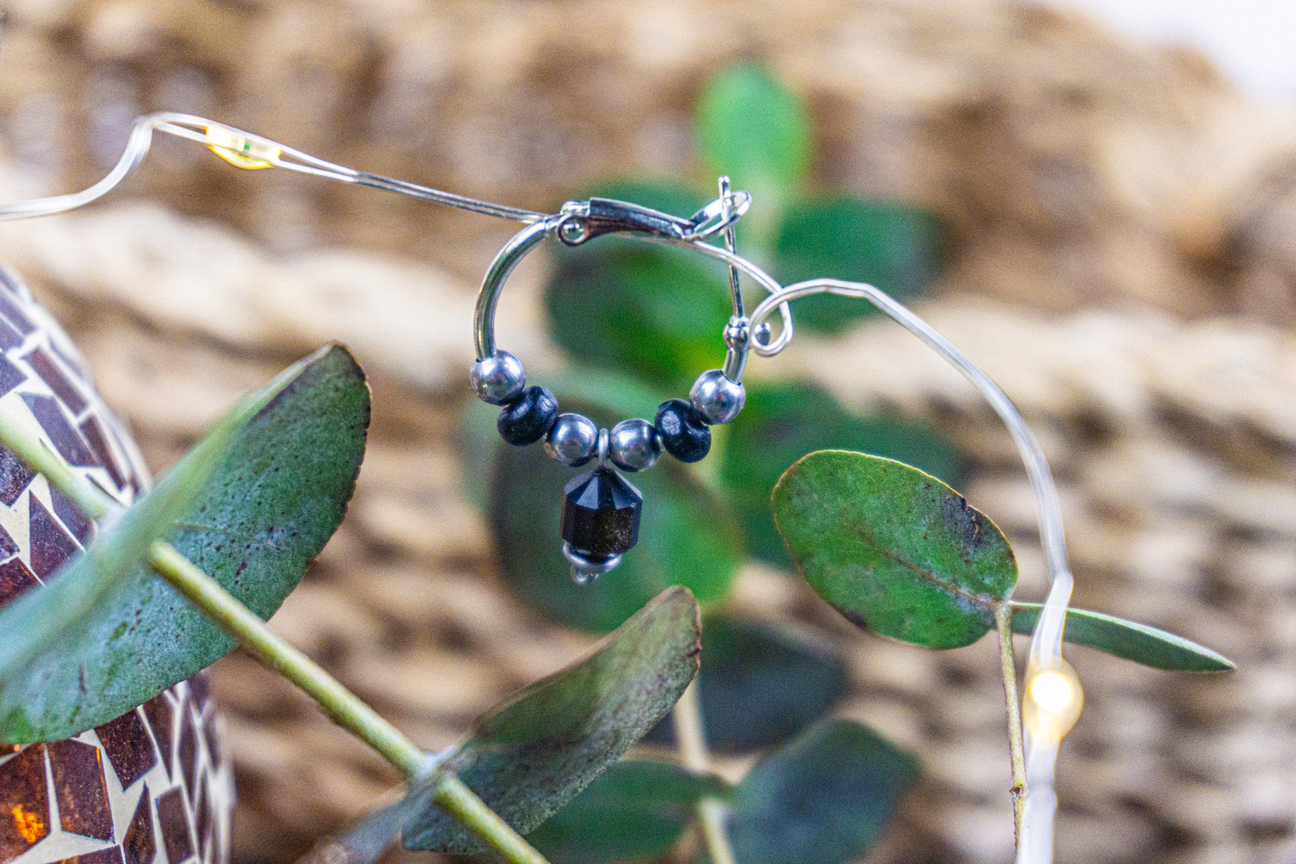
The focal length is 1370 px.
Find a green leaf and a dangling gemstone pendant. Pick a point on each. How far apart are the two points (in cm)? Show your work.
Green leaf: pixel (568, 725), depth: about 11.7 cm
Dangling gemstone pendant: pixel (599, 522), depth: about 13.4 cm
Gap across the image: about 1.6 cm
Depth gap = 13.4 - 11.7 = 1.7 cm
Distance = sqrt(gap across the image^2 + depth gap^2) = sqrt(1.6^2 + 1.7^2) = 2.3 cm
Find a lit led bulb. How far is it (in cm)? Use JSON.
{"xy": [1051, 700], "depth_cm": 11.2}
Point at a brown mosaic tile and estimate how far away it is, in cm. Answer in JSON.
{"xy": [81, 789], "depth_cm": 11.6}
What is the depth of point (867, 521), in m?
0.122
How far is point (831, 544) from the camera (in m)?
0.123
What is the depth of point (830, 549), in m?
0.124
